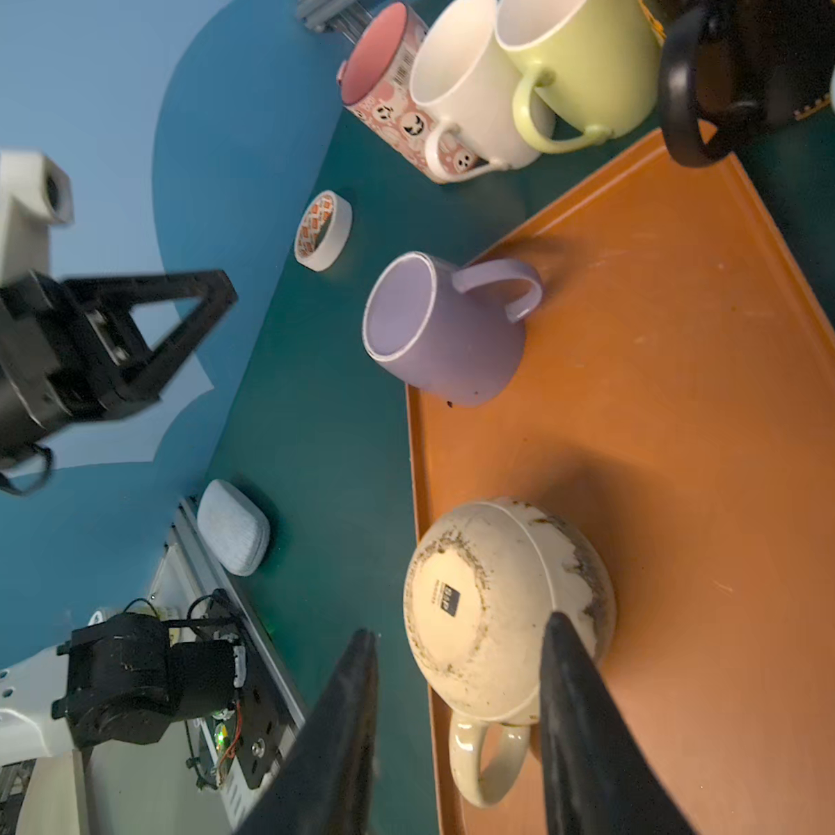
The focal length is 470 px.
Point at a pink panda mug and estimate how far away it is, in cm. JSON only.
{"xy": [377, 71], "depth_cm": 36.9}
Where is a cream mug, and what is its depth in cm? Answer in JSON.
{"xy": [502, 566], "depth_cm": 20.9}
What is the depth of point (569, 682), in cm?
7.7
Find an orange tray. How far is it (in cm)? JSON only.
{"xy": [822, 694], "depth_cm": 18.9}
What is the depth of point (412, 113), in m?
0.384
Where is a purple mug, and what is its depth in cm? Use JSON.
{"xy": [442, 337], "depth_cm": 29.7}
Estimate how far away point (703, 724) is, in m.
0.213
